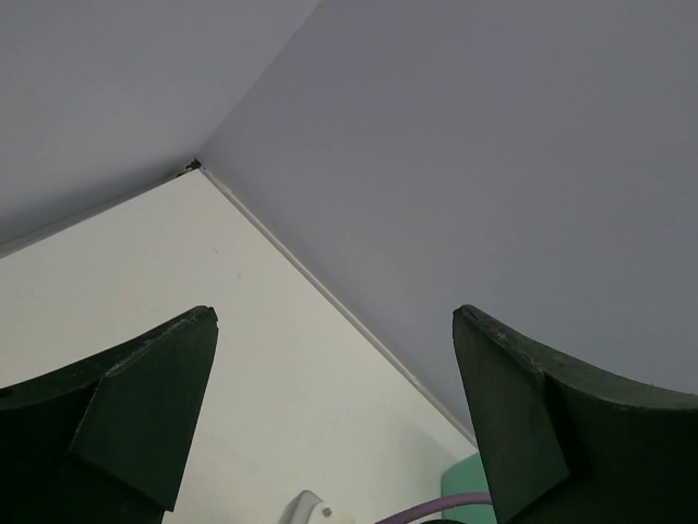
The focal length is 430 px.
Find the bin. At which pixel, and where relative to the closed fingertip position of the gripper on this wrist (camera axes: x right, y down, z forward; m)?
(469, 480), offset (0.199, 0.333, 0.548)

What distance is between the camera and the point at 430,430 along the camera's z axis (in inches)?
32.20

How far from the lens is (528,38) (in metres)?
0.618

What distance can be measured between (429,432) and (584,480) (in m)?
0.802

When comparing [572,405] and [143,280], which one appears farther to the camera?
[143,280]

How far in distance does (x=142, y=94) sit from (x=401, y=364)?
0.688 metres

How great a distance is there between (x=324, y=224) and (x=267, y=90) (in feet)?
0.838

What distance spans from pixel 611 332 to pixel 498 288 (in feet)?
0.737

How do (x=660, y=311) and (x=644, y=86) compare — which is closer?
(x=644, y=86)

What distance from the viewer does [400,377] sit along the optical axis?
2.817 feet

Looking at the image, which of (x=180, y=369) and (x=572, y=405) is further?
(x=180, y=369)

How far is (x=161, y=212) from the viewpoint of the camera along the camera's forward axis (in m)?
0.624

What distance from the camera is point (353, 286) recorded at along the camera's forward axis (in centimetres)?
86.1

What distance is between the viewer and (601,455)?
63 millimetres

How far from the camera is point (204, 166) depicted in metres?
0.812

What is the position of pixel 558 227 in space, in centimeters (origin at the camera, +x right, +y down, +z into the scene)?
(35.5, -7.0, 72.8)

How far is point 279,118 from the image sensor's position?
0.747m

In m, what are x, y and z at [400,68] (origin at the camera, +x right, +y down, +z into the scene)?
(0.077, -0.317, 0.673)
